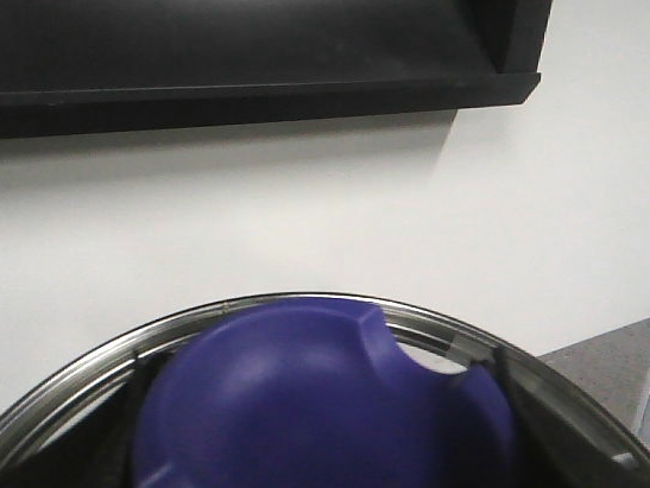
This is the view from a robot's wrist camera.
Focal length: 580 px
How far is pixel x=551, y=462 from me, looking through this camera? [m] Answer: ~0.094 meters.
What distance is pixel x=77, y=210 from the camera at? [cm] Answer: ~36.1 centimeters.
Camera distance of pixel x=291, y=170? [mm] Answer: ~428 millimeters.
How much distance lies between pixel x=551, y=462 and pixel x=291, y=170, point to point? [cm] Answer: ~35.1 centimeters.
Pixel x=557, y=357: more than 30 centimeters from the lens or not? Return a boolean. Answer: True
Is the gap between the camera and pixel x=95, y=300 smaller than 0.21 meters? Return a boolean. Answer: False
